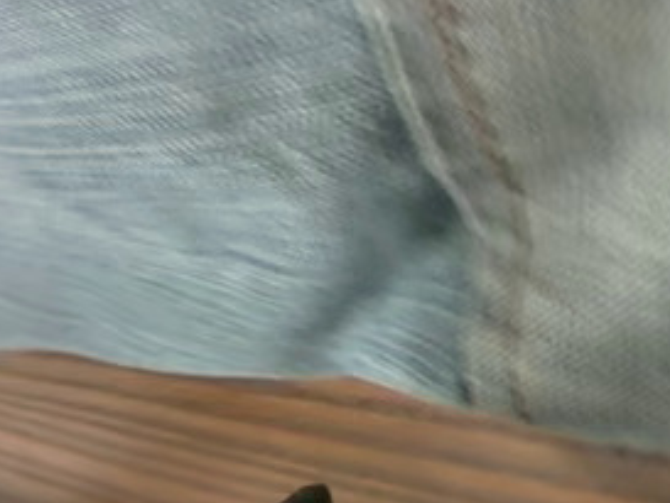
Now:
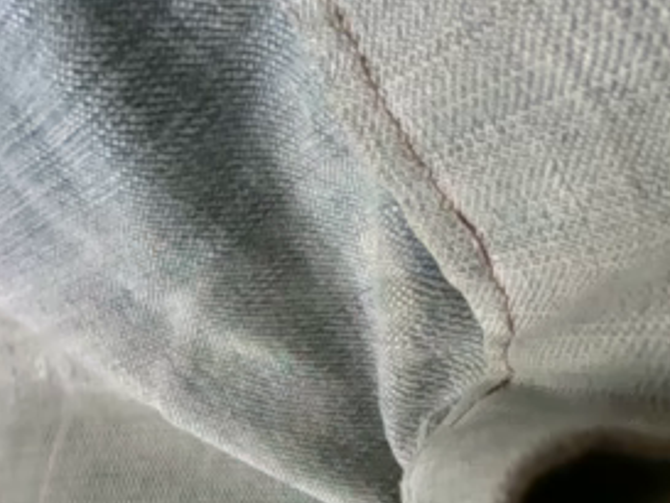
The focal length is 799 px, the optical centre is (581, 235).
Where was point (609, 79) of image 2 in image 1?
moved
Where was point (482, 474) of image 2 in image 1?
moved
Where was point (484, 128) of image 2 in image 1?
moved
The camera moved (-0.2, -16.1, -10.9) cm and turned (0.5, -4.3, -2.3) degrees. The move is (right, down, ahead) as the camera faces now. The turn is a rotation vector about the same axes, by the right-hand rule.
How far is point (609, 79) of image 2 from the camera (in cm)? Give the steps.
In image 1: it moved, so can't triangulate
Depth by eye: about 6.2 cm
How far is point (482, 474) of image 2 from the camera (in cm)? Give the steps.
In image 1: it moved, so can't triangulate
Depth by eye: about 6.9 cm
